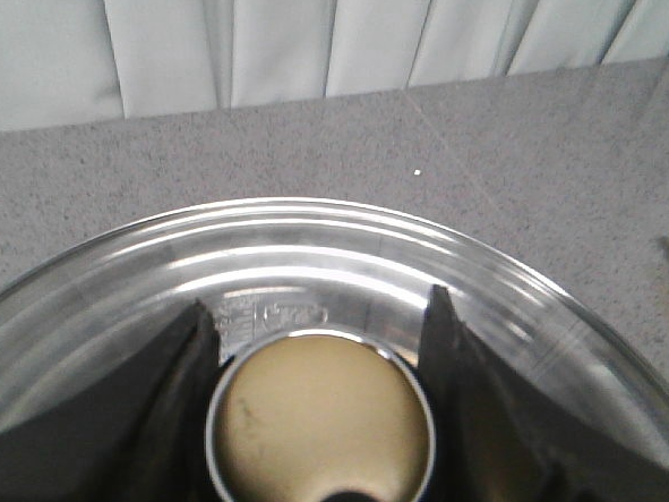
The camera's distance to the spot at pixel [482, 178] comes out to 48.9 centimetres.
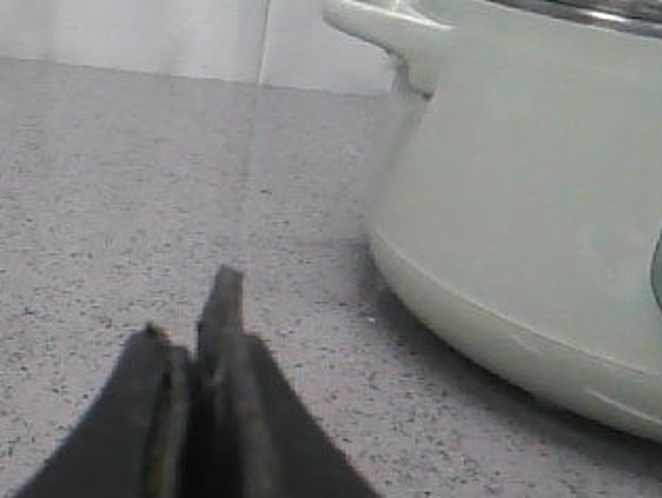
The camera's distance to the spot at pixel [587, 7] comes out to 30.8 centimetres.
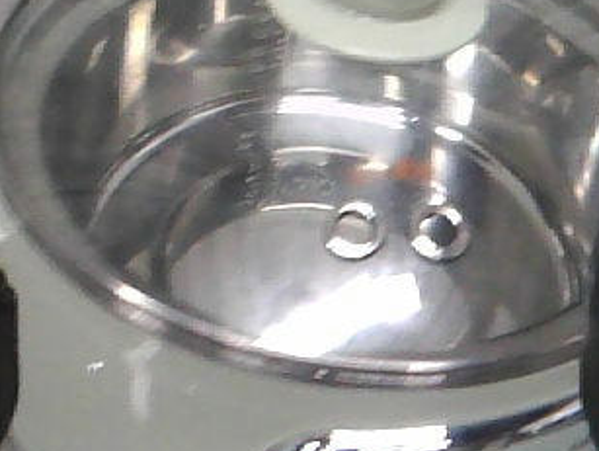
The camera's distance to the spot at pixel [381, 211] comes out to 39.1 centimetres.
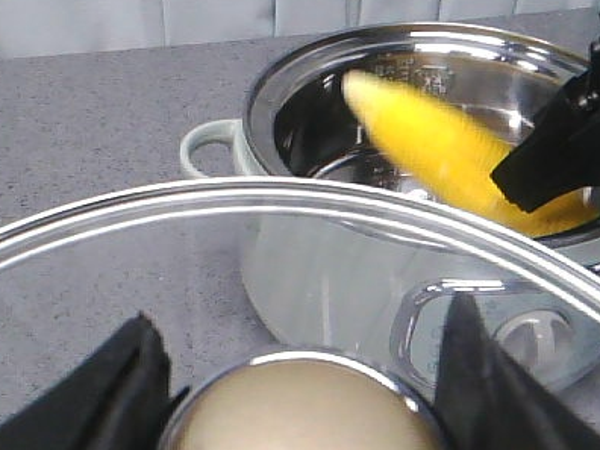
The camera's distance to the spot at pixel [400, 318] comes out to 33.8 centimetres.
